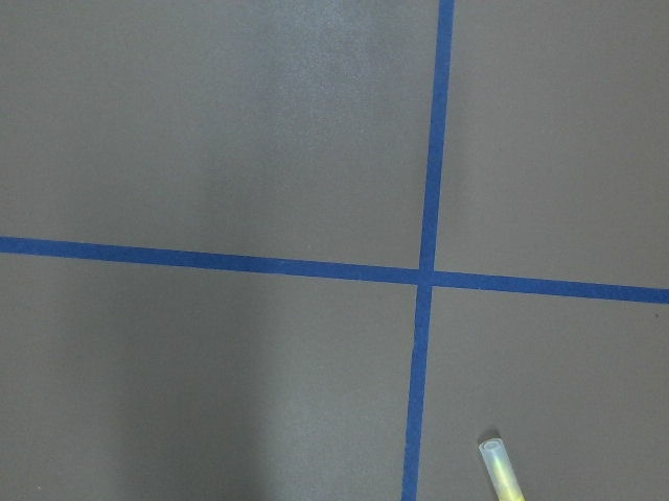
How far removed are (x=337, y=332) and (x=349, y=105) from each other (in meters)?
0.146

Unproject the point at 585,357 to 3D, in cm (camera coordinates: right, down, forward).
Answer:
(16.6, 7.2, 31.9)

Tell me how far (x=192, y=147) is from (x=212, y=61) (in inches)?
2.24

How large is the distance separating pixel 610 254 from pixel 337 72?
0.217 meters

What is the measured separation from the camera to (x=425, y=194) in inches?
12.34

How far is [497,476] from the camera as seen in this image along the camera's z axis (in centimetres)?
30.4

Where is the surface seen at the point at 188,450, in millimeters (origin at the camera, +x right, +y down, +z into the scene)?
(-92, 127, 303)

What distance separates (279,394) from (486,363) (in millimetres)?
135

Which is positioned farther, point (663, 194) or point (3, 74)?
point (663, 194)

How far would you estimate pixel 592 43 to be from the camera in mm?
321

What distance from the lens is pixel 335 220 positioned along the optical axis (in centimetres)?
31.0

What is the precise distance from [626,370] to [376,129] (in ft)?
0.755

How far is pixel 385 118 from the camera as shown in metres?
0.313

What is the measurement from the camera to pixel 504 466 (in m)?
0.304

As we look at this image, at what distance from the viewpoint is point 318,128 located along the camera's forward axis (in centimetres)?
31.0

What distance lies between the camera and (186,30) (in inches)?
12.06

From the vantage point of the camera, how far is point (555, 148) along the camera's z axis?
31.9 cm

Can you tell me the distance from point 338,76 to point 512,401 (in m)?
0.240

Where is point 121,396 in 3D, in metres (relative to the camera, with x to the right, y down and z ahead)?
(-0.133, 0.092, 0.301)
